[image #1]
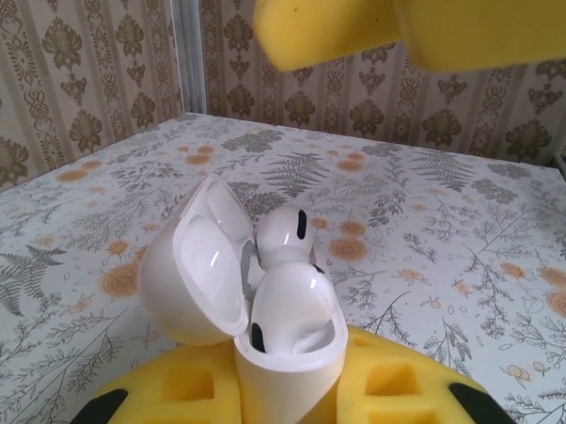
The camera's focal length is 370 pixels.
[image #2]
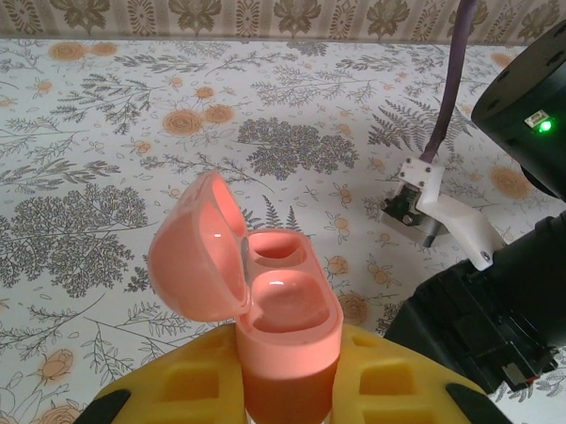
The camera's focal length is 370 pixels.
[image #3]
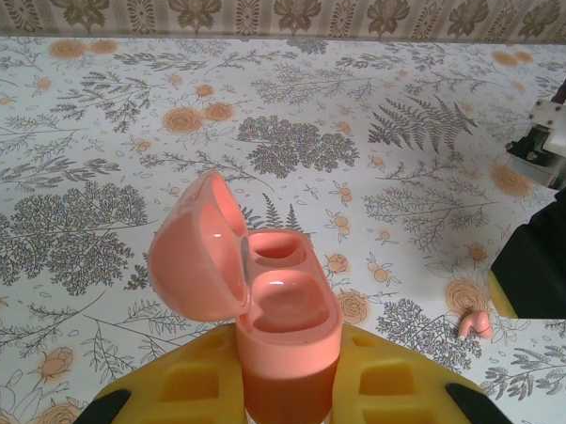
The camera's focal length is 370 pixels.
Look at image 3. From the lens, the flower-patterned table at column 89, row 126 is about 14 in away.
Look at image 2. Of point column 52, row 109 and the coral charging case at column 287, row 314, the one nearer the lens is the coral charging case at column 287, row 314.
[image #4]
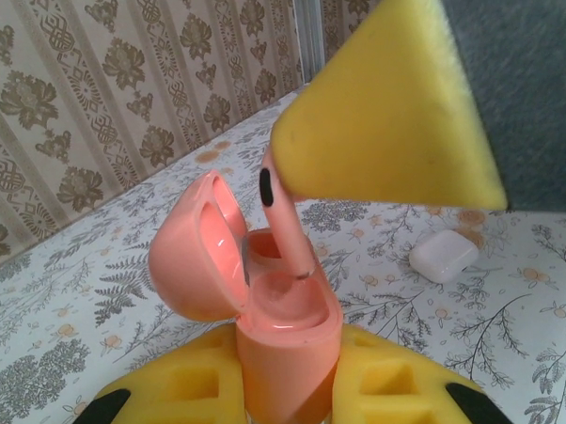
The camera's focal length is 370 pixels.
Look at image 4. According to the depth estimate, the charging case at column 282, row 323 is 3 in from the camera.
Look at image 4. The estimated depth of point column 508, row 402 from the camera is 10 in.
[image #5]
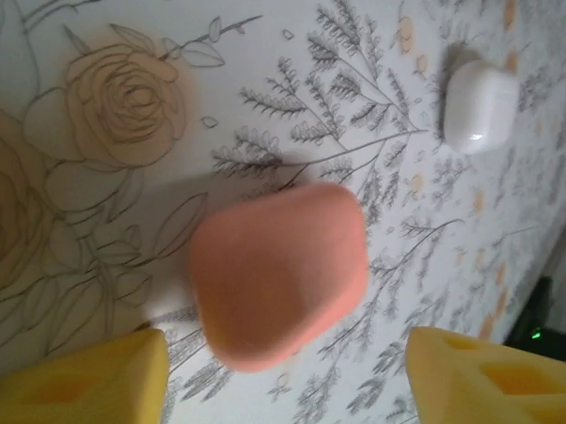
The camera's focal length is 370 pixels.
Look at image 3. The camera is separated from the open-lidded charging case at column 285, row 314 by 3 in.
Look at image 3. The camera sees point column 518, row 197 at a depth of 16 in.
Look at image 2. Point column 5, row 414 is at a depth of 9 in.
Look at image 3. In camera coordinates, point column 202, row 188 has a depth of 3 in.
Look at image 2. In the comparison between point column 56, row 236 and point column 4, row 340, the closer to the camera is point column 4, row 340.
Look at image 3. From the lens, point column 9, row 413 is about 9 in away.
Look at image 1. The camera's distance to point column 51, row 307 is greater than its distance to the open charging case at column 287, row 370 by 10 in.
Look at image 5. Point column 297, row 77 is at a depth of 4 in.
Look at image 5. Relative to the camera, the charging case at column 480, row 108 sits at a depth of 7 in.
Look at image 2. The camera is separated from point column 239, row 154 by 15 in.
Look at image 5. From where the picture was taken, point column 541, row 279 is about 17 in away.
